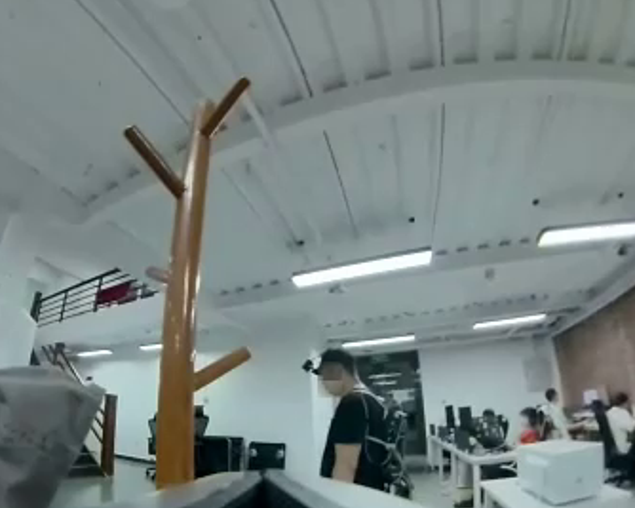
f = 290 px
Operator: So how far away from us is the stand at pixel x=181, y=311 in this picture? (Unit: meters) Leave out the unit.
Robot: 0.23
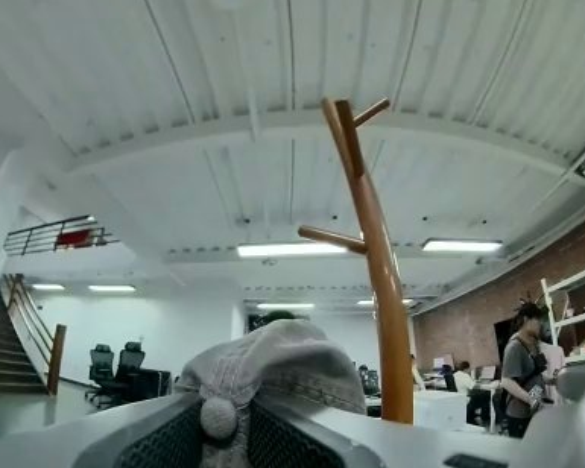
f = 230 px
Operator: So how far away from us is the coat stand at pixel x=383, y=290 in this picture? (Unit: meters) Leave out the unit.
Robot: 0.24
